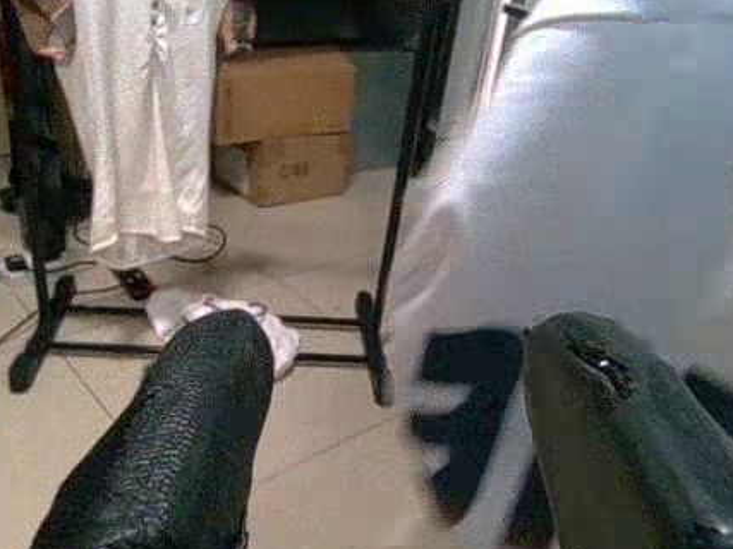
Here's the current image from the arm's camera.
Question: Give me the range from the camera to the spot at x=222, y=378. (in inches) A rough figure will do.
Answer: About 3in.

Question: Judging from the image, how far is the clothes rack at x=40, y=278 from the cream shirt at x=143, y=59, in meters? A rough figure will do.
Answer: About 0.51m.

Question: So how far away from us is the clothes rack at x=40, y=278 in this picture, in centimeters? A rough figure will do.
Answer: About 139cm.

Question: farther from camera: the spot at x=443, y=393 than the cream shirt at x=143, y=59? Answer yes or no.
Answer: No.

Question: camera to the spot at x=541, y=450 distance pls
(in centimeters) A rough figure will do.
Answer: About 9cm.

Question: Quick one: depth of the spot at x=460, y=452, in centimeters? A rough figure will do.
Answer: About 32cm.

